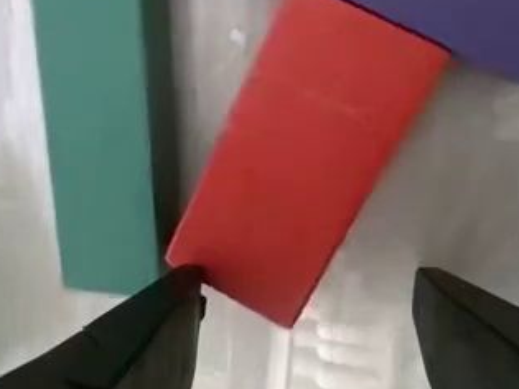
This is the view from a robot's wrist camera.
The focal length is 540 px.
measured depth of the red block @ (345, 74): 9.1 centimeters
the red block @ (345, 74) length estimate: 5.8 centimeters
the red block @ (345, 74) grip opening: 2.9 centimeters
